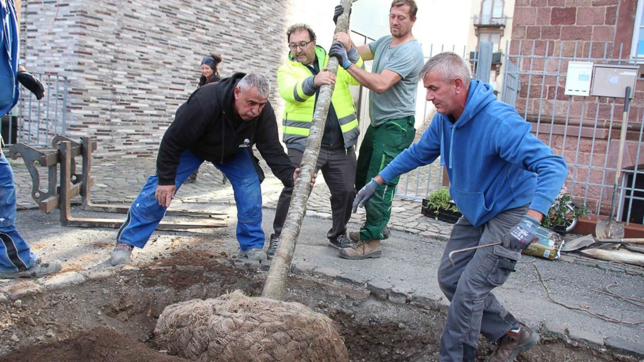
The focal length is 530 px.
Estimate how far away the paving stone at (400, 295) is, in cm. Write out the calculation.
Edges: (388, 295), (412, 295)
True size: about 19.2 cm
Size in pixels = 412 - 388 = 24 px
Distance = focal length * true size / size in pixels = 530 * 19.2 / 24 = 424.0 cm
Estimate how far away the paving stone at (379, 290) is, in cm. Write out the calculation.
Edges: (366, 287), (392, 287)
True size: about 21.2 cm
Size in pixels = 392 - 366 = 26 px
Distance = focal length * true size / size in pixels = 530 * 21.2 / 26 = 432.2 cm
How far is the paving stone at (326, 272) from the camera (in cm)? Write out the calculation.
Edges: (314, 269), (340, 274)
True size: about 23.2 cm
Size in pixels = sqrt((340 - 314)^2 + (274 - 269)^2) = 26 px
Distance = focal length * true size / size in pixels = 530 * 23.2 / 26 = 472.9 cm
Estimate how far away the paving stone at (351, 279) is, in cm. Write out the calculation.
Edges: (339, 275), (367, 282)
True size: about 24.1 cm
Size in pixels = sqrt((367 - 339)^2 + (282 - 275)^2) = 29 px
Distance = focal length * true size / size in pixels = 530 * 24.1 / 29 = 440.4 cm
